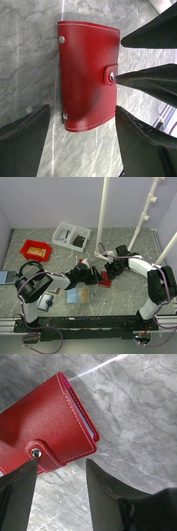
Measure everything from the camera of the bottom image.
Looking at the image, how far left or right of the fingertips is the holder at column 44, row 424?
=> My estimate is 1.4 centimetres left.
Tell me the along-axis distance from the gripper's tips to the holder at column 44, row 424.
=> 2.1 centimetres forward.
